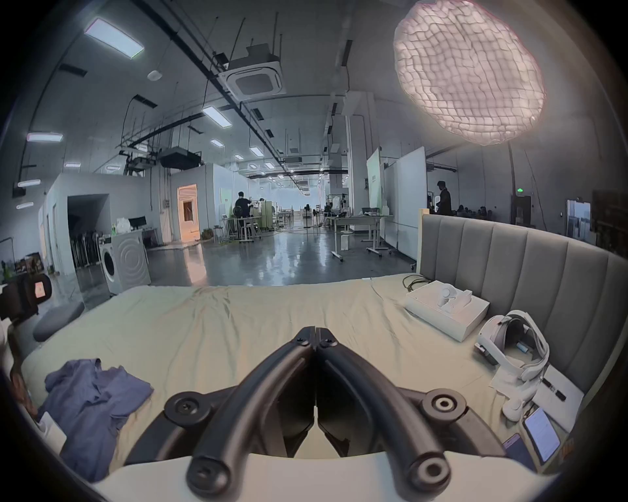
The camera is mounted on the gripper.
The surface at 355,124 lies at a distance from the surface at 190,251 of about 657 centimetres.
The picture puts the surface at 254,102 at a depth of 493 centimetres.
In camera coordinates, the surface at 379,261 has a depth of 302 centimetres.
